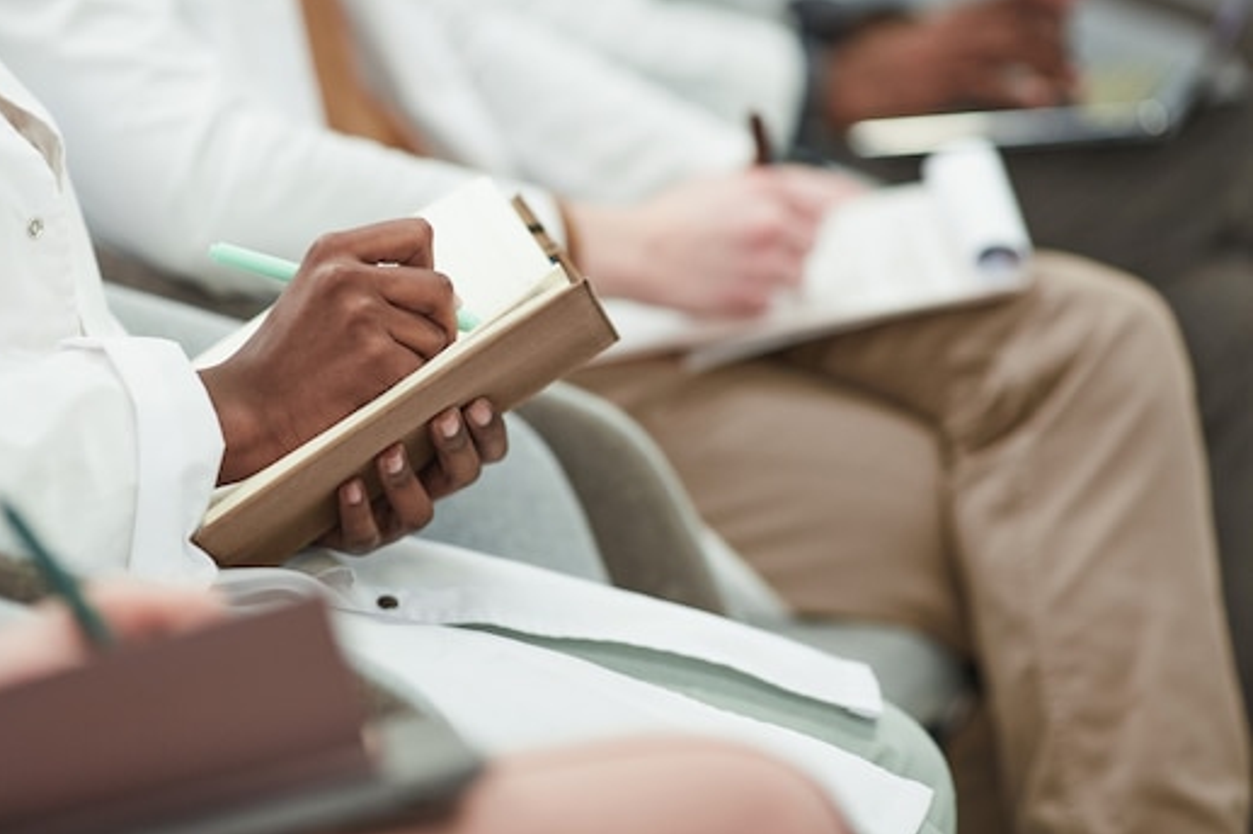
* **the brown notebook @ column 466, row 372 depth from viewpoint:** 1.24m
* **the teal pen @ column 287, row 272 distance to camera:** 1.35m
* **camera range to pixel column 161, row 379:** 1.26m
